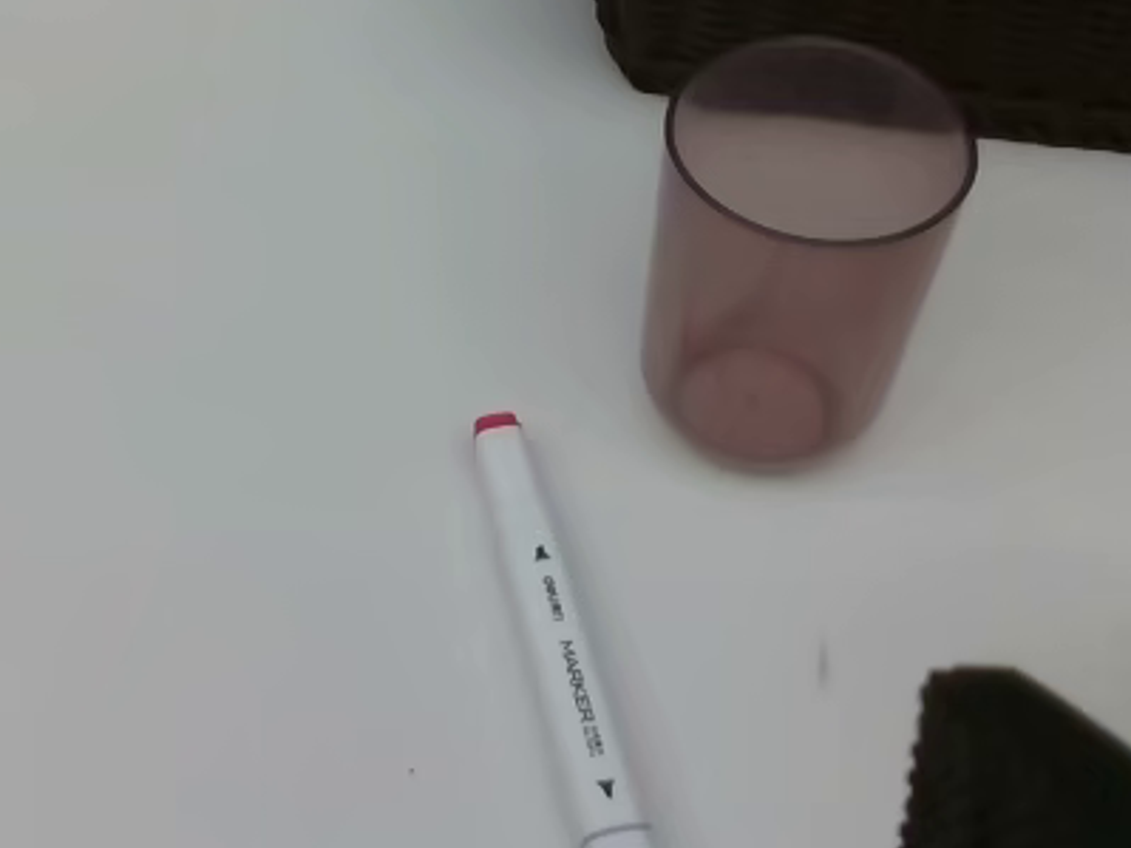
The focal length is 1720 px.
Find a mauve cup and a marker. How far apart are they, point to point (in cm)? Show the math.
Mauve cup: at (820, 160), depth ≈ 37.1 cm
Marker: at (613, 829), depth ≈ 33.7 cm
Difference across the image ≈ 14.2 cm
Depth difference = 37.1 - 33.7 = 3.4 cm
Distance = √(difference across the image² + depth difference²) = √(14.2² + 3.4²) = 14.6 cm
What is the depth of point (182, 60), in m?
0.506
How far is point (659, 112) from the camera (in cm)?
48.6
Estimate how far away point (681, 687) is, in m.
0.371
